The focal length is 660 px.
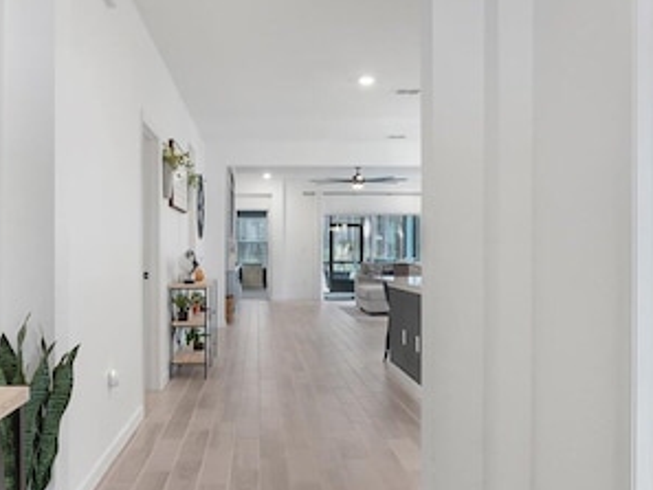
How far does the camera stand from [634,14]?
1460 mm

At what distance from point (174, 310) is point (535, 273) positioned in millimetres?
4333

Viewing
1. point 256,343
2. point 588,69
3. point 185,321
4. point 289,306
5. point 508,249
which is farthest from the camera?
point 289,306

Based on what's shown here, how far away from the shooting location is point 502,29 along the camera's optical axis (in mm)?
1977

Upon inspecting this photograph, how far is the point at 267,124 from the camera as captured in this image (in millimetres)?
8593

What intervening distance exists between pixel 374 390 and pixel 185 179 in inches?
117

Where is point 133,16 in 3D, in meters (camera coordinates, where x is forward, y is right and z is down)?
(4.09, -1.24, -1.45)

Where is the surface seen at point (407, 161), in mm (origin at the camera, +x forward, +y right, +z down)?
(10346, 1199, -1281)

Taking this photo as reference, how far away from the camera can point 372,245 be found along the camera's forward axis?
15.2 m

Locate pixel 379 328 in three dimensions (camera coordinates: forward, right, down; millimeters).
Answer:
(9472, 701, 1184)

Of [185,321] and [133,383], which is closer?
[133,383]

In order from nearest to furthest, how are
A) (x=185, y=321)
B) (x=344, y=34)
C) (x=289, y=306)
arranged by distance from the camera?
(x=344, y=34) → (x=185, y=321) → (x=289, y=306)

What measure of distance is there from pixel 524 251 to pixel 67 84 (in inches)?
60.4

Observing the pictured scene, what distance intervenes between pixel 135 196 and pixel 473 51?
107 inches

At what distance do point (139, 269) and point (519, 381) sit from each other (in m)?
2.97

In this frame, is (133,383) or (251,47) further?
(251,47)

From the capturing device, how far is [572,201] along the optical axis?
5.68 ft

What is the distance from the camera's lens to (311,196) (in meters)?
14.3

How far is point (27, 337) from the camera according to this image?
1938 mm

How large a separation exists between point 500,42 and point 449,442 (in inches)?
47.1

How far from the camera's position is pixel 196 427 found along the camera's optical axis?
4082 millimetres

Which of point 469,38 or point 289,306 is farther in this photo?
point 289,306

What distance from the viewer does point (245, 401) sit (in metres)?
4.83
